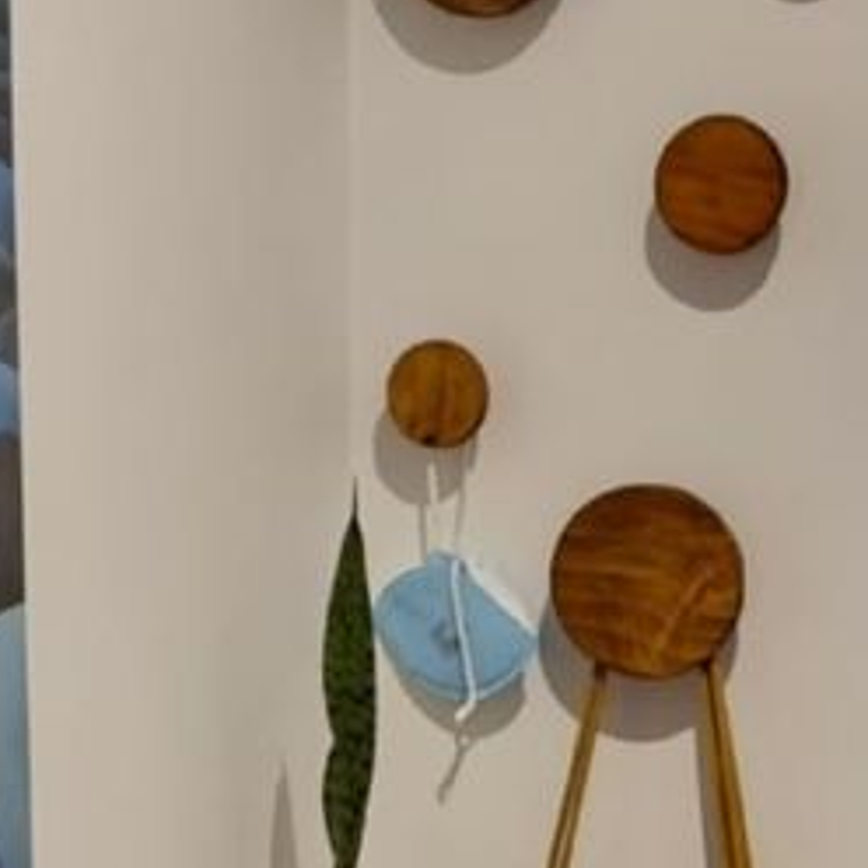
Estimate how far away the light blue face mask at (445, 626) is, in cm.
237.7
